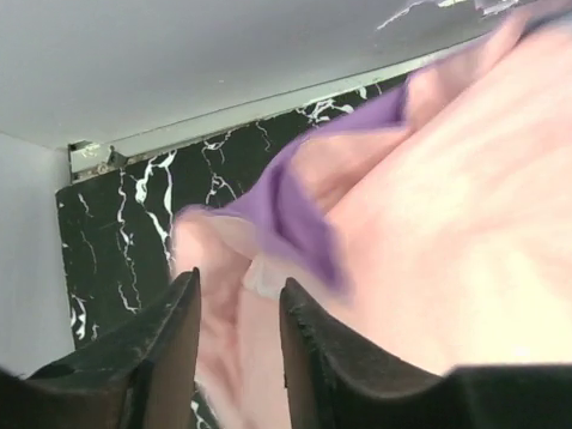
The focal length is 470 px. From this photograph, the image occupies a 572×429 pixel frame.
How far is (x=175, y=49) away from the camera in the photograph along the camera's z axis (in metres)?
0.312

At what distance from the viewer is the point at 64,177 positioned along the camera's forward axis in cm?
43.4

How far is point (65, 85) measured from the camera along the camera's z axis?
329mm

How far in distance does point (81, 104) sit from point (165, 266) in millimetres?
146

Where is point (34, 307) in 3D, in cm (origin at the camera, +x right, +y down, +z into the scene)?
(-21.8, 8.0, 38.5)

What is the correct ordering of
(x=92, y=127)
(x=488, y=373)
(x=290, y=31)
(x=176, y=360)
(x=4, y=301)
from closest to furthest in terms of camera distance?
(x=488, y=373), (x=176, y=360), (x=290, y=31), (x=4, y=301), (x=92, y=127)

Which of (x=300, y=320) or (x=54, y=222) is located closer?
(x=300, y=320)

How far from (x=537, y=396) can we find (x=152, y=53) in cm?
32.0

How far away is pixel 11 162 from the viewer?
0.387 meters

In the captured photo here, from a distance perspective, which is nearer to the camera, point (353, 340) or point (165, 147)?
point (353, 340)

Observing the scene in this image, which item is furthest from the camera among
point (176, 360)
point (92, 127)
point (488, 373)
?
point (92, 127)

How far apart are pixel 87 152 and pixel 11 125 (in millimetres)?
75

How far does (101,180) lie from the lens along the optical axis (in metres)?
0.412

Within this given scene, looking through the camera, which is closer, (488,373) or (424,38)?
(488,373)

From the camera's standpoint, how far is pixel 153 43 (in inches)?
11.82

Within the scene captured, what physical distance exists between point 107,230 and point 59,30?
184 millimetres

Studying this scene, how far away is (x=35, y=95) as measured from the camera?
33.5 centimetres

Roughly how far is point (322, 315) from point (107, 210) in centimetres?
34.7

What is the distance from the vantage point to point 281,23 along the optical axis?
0.304 m

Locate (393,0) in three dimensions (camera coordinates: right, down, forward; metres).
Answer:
(0.066, -0.133, 0.301)

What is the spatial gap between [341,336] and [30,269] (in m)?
0.377

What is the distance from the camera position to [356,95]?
35.6 centimetres

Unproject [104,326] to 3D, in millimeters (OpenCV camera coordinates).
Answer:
(-157, 97, 392)
